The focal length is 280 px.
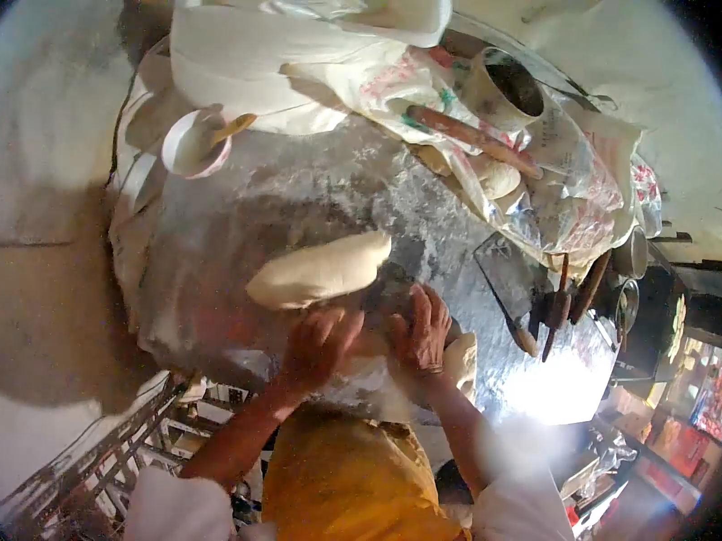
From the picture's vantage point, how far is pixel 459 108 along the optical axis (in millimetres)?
407

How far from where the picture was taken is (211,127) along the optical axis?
380 millimetres

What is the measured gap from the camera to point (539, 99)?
36.0 cm

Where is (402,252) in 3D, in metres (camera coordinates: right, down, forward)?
(0.075, -0.032, 0.495)

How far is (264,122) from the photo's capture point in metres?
0.416

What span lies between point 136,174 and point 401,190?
577 millimetres

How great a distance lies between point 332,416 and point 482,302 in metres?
0.380

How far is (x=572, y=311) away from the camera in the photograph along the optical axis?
547 millimetres

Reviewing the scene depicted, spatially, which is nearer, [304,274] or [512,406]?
[304,274]

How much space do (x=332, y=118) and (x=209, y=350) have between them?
51.4 centimetres

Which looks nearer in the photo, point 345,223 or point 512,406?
point 345,223

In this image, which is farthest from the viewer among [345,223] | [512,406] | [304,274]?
[512,406]

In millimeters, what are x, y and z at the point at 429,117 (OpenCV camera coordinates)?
(118, -253, 400)

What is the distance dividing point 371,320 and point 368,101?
37.1cm

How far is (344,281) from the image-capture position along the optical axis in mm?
415

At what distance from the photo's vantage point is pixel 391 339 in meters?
0.476

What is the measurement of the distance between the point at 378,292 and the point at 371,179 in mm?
202

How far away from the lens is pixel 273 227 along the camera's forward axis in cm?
46.9

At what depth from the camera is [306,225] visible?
477 mm

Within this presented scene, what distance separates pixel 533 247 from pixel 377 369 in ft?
1.349

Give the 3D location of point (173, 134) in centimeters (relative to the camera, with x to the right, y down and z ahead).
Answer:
(-32.5, -24.6, 36.3)

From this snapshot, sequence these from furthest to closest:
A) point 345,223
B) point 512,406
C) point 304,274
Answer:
point 512,406 → point 345,223 → point 304,274
